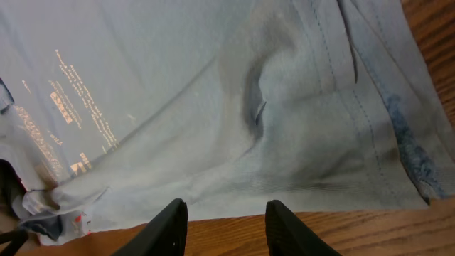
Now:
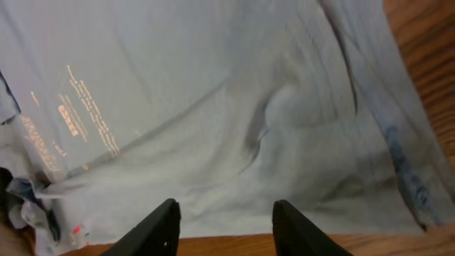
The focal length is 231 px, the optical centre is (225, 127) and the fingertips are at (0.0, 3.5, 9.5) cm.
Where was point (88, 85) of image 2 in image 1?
[78, 69]
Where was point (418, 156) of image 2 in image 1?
[422, 125]
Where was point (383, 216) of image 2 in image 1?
[384, 191]
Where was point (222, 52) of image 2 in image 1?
[212, 22]
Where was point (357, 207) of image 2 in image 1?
[357, 182]
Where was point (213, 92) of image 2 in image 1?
[206, 68]
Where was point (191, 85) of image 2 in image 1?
[183, 62]
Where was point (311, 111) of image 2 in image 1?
[308, 80]
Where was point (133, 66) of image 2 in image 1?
[121, 46]
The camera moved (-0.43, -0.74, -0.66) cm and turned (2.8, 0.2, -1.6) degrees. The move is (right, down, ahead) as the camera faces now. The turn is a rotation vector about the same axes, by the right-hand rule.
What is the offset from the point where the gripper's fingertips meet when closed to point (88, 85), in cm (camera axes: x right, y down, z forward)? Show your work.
Match in image 1: (78, 69)
Lens distortion: small
Without the rotation = (78, 69) rotated by (-2.8, -0.2, 1.6) degrees = (80, 77)
Disparity in x = 80 − 88 = -8 px, too small to triangulate
Depth ≈ 24.2 cm
Right of the camera = (x − centre x) × depth / focal length = (88 − 225) × 24.2 / 231 = -14.4 cm
Down from the camera = (y − centre y) × depth / focal length = (85 − 127) × 24.2 / 231 = -4.4 cm
Offset = (right, down, depth) − fingertips = (-14.4, -4.4, 24.2) − (0.0, 3.5, 9.5) = (-14.4, -7.9, 14.7) cm
Would closing now pinch that exact spot? no
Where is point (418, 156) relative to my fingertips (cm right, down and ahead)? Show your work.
Match in image 1: (422, 125)
Lens distortion: small
Without the rotation = (422, 125) rotated by (-2.8, -0.2, 1.6) degrees = (421, 142)
Disparity in y = 142 − 156 = -14 px
Pixels from centre = 142 − 127 = 15 px
Depth = (focal length × move down − pixels from centre × move ahead) / disparity = (231 × (-0.74) − 15 × (-0.66)) / (-14) = (-170.94 − (-9.9)) / (-14) = -161.04 / (-14) = 11.5 cm
Right of the camera = (x − centre x) × depth / focal length = (418 − 225) × 11.5 / 231 = 9.6 cm
Down from the camera = (y − centre y) × depth / focal length = (156 − 127) × 11.5 / 231 = 1.4 cm
Offset = (right, down, depth) − fingertips = (9.6, 1.4, 11.5) − (0.0, 3.5, 9.5) = (9.6, -2.1, 2.0) cm
Would closing now pinch that exact spot? no
